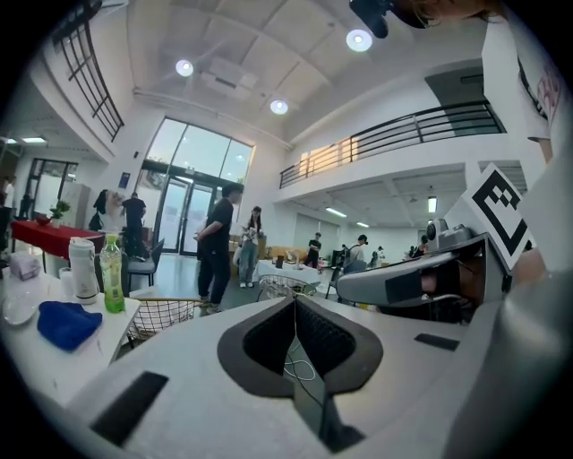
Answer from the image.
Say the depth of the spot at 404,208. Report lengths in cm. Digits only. 344.8
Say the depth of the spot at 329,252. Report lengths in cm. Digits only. 660.1
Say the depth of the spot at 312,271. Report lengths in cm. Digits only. 173.4
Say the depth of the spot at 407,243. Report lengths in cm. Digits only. 475.2
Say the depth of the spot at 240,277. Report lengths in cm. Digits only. 241.1
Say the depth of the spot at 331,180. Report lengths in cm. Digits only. 293.3
